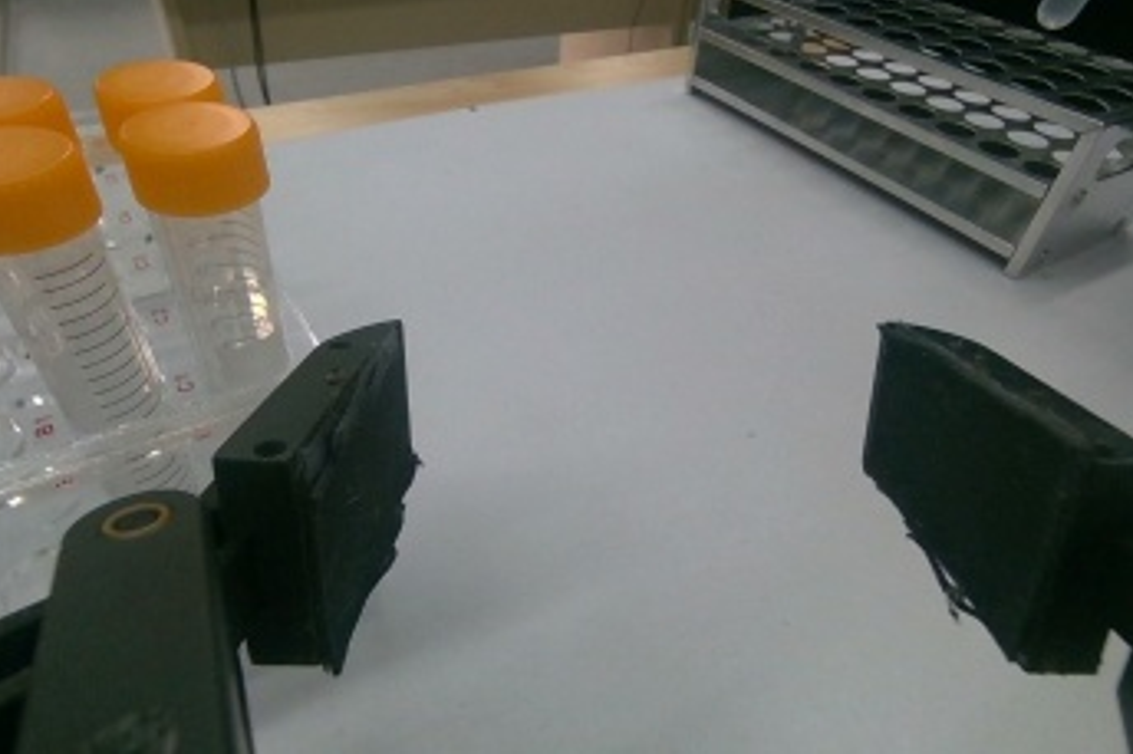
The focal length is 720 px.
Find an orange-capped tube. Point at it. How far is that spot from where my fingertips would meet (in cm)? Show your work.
Where the fingertips would meet: pixel (629, 371), depth ~ 11.2 cm
Orange-capped tube: pixel (143, 87), depth ~ 12.4 cm
Ahead = object depth - fingertip depth = 12.4 - 11.2 = 1.2 cm
Right of the fingertips ~ -8.4 cm
Down from the fingertips ~ -4.9 cm
Straight-line distance = sqrt(ahead**2 + right**2 + down**2) = sqrt(1.2**2 + (-8.4)**2 + (-4.9)**2) = 9.8 cm
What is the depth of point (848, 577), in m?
0.201
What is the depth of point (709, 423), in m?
0.244
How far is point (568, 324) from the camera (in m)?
0.279
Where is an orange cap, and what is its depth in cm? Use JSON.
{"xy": [1, 179], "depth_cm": 9.9}
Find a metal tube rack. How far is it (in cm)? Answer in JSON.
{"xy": [1019, 133], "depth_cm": 32.7}
